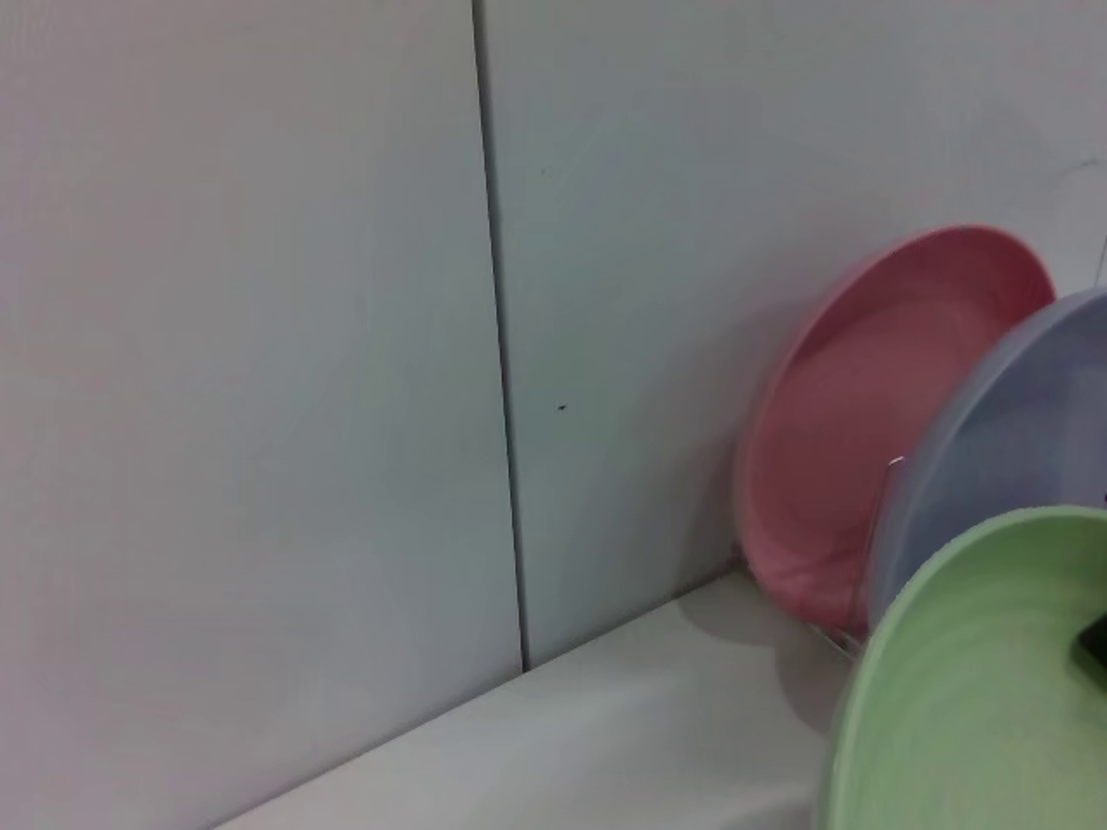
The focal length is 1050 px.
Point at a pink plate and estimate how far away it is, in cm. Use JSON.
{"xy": [876, 424], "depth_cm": 50.2}
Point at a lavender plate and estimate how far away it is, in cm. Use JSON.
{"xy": [1004, 431], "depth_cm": 43.1}
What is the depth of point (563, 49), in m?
0.37
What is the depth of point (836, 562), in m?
0.50
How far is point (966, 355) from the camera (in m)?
0.51
